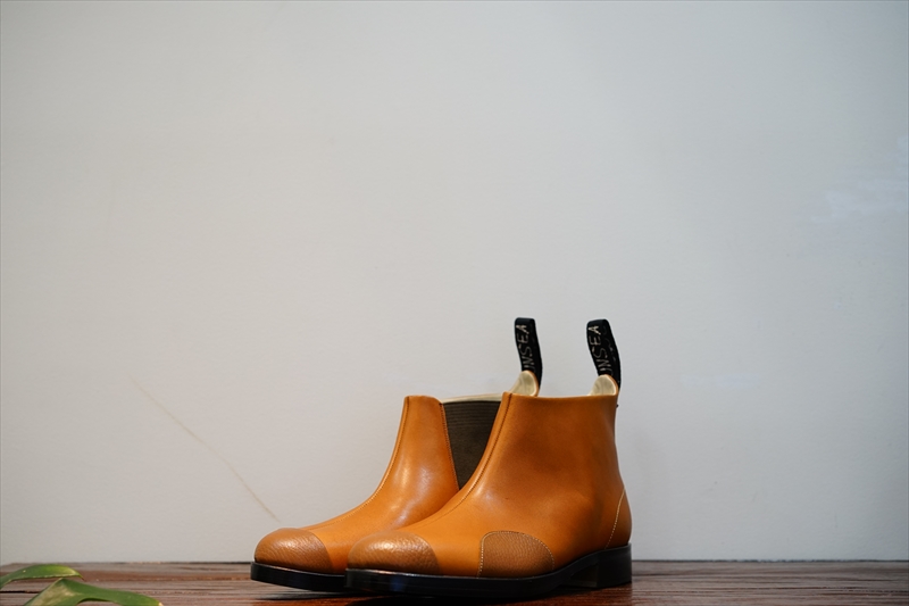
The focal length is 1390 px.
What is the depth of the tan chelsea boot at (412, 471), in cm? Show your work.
Endpoints: (268, 583), (535, 320)
Real span ≈ 30.8 cm
Span in pixels = √((535 - 268)² + (583 - 320)²) = 375 px
Depth = focal length × real span / span in pixels = 1390 × 30.8 / 375 = 114.2 cm
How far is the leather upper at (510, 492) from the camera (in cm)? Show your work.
Endpoints: (349, 554), (631, 526)
Real span ≈ 22.4 cm
Span in pixels = √((631 - 349)² + (554 - 526)²) = 283 px
Depth = focal length × real span / span in pixels = 1390 × 22.4 / 283 = 110.0 cm
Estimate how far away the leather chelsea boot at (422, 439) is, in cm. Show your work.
Endpoints: (270, 584), (535, 321)
Real span ≈ 30.7 cm
Span in pixels = √((535 - 270)² + (584 - 321)²) = 373 px
Depth = focal length × real span / span in pixels = 1390 × 30.7 / 373 = 114.4 cm
